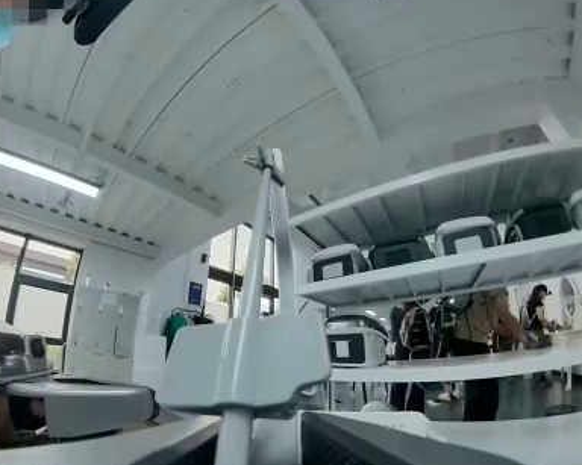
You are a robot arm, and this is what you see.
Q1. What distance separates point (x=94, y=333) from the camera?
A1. 2147 millimeters from the camera.

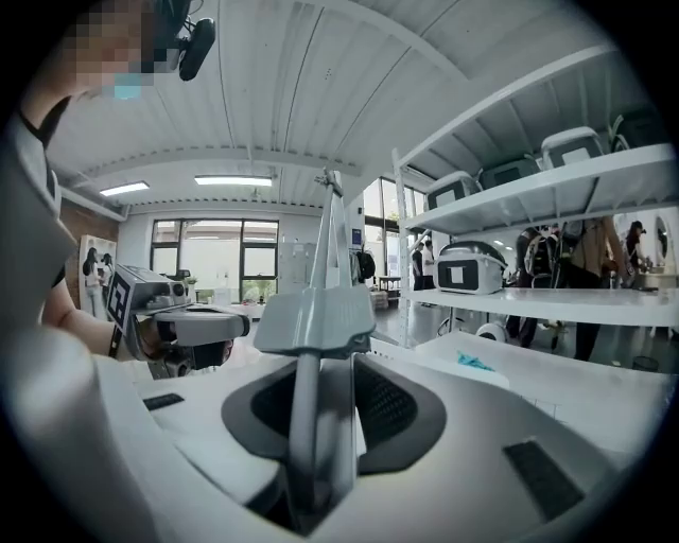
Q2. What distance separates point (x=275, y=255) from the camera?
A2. 3732 millimeters from the camera.

